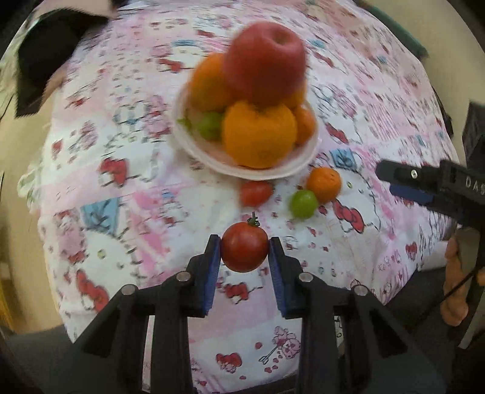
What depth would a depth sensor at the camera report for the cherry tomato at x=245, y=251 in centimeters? 10.8 cm
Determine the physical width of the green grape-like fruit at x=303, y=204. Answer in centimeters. 3.4 cm
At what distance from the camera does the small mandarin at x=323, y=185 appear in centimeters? 20.1 cm
